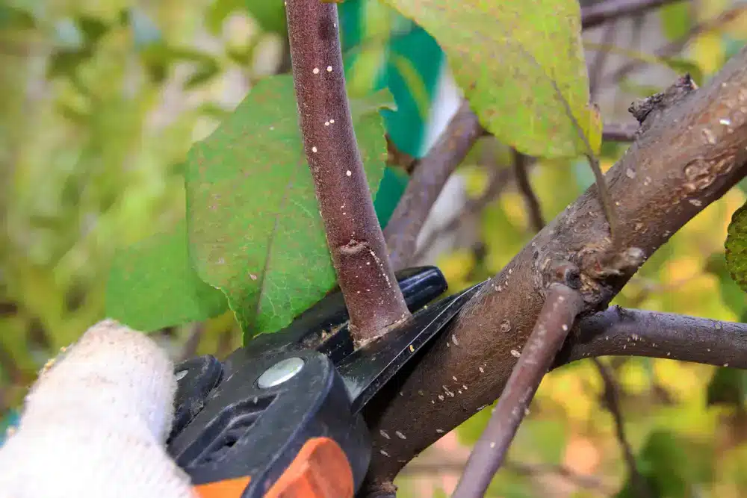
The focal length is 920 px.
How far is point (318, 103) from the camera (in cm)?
19.2
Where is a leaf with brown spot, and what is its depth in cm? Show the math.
Location: (264, 207)
Endpoints: (249, 337), (284, 75)
Size in pixels = √((284 − 249)² + (337 − 75)²) = 264 px
Physical size ≈ 6.2 cm
Distance = focal length × physical size ÷ size in pixels = 920 × 6.2 ÷ 264 = 21.6 cm
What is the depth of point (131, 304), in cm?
24.0
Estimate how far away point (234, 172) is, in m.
0.221
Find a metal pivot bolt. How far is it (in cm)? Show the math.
Location: (280, 372)
Endpoints: (257, 384), (302, 360)
Size in pixels = √((302 − 257)² + (384 − 360)²) = 51 px
Physical size ≈ 1.1 cm
Distance = focal length × physical size ÷ size in pixels = 920 × 1.1 ÷ 51 = 19.8 cm
